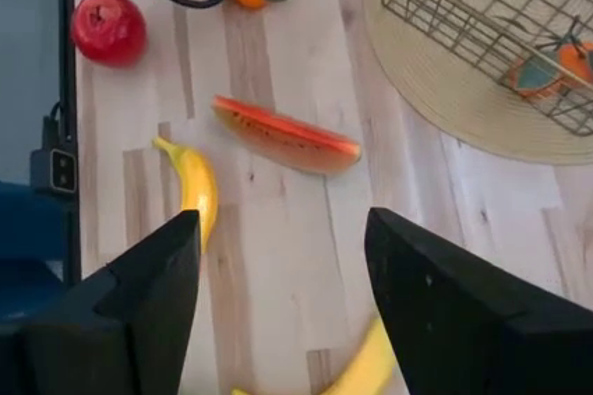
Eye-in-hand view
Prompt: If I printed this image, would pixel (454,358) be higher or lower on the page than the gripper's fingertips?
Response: Lower

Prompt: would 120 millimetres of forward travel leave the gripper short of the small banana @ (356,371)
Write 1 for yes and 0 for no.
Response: 1

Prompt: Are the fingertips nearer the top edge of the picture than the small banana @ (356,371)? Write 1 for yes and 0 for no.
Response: 1

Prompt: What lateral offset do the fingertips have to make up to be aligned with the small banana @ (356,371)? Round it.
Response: Right: 10 centimetres

